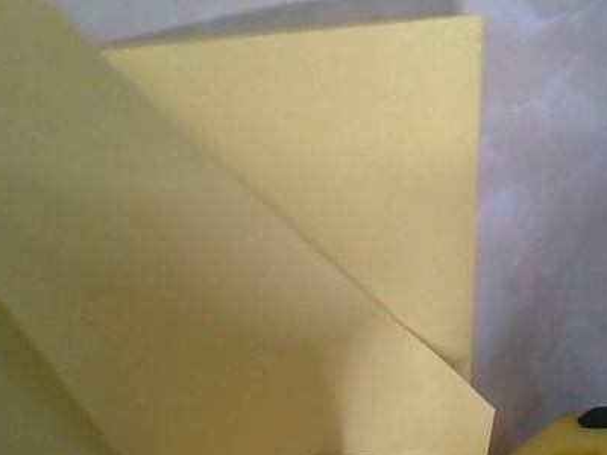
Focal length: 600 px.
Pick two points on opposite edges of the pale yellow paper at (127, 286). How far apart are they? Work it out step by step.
True span ≈ 2.8 cm
Edges: (53, 367), (230, 175)
Span in pixels = √((230 − 53)² + (367 − 175)²) = 261 px
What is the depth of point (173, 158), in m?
0.06
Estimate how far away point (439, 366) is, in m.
0.11
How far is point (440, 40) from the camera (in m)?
0.09
